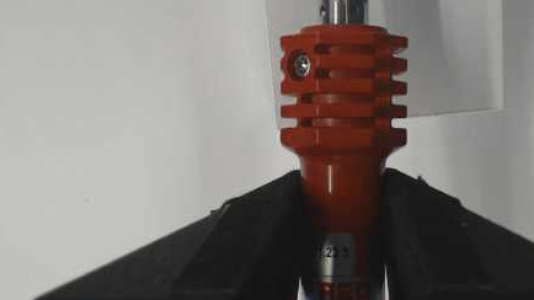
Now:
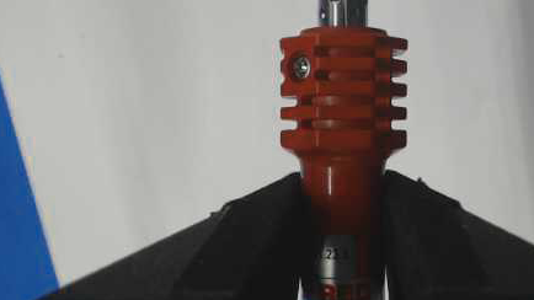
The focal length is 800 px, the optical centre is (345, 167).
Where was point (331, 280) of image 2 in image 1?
moved
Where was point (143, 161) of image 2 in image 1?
out of view
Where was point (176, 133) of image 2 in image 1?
out of view
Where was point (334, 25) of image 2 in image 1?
on the gripper
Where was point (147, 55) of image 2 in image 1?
out of view
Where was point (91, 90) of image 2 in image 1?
out of view
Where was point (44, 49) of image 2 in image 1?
out of view
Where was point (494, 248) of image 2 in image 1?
on the gripper
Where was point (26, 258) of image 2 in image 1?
out of view
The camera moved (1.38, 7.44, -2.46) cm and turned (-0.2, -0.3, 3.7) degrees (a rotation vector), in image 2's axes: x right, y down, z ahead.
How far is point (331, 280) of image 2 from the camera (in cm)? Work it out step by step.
In image 1: it moved, so can't triangulate
Depth ≈ 14.8 cm
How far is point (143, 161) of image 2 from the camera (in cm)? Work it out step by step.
In image 1: out of view, so can't triangulate
Depth ≈ 24.7 cm
